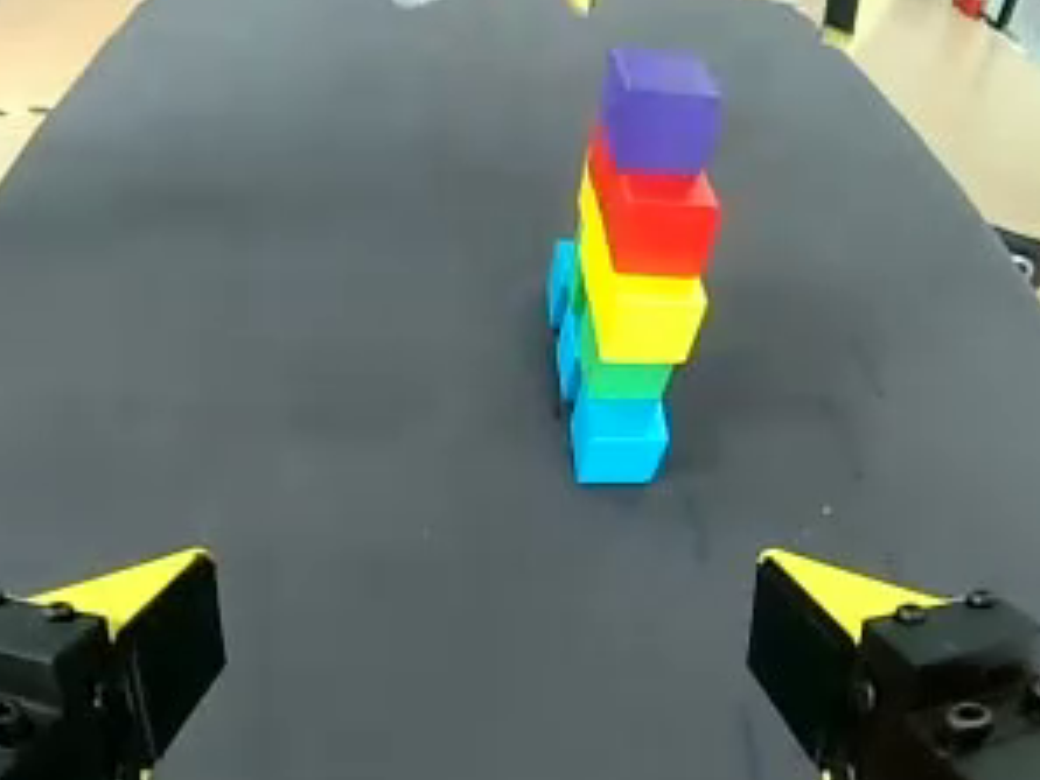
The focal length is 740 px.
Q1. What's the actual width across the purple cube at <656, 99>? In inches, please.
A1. roughly 1.5 in

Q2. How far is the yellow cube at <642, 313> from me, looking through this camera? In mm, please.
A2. roughly 237 mm

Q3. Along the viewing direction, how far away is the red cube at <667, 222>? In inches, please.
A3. roughly 9.0 in

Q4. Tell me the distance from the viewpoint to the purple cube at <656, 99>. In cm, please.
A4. roughly 22.1 cm

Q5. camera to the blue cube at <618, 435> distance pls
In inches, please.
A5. roughly 10.6 in

